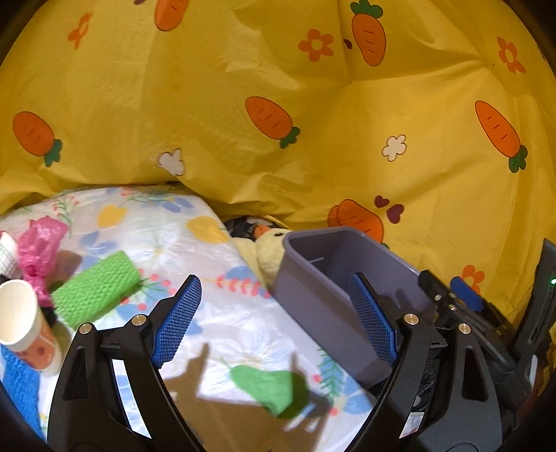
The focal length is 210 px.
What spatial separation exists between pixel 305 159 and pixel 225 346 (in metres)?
0.488

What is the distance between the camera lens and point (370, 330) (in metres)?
0.081

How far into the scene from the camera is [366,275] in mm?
389

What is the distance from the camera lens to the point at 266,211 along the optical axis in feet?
1.896

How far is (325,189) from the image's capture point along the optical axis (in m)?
0.557

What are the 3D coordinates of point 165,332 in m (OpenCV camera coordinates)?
(-0.044, 0.045, 0.069)

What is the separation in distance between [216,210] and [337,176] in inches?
12.76

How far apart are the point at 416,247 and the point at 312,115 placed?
408mm

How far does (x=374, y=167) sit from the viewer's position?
43.8 cm

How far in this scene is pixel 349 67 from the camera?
40.8 centimetres

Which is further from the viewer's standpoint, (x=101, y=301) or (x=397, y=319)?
(x=101, y=301)

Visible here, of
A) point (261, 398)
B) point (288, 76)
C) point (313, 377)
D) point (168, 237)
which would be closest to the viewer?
point (261, 398)

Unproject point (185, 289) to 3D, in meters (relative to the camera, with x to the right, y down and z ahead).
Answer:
(-0.044, 0.033, 0.093)

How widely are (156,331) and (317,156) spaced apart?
55.1 cm

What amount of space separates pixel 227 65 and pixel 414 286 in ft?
1.885

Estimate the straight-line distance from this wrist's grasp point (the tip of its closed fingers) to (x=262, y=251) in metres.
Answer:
0.293

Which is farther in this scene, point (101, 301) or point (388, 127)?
point (388, 127)

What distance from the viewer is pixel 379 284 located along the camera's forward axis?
368 millimetres

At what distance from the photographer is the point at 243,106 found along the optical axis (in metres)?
0.416

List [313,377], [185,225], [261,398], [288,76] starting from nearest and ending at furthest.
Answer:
[261,398]
[313,377]
[185,225]
[288,76]

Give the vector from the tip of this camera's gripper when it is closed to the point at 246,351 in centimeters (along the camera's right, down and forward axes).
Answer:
(-3.1, 10.4, 6.3)

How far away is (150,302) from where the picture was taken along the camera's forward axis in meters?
0.205

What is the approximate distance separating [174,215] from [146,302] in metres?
0.172

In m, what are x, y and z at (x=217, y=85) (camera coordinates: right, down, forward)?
(-0.120, -0.281, 0.359)

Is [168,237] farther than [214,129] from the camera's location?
No

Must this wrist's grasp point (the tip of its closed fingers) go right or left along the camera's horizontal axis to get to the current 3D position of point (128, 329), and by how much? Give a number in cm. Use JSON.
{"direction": "left", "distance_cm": 5.8}

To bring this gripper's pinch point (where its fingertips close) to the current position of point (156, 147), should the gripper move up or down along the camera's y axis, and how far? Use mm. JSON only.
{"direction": "up", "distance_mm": 160}
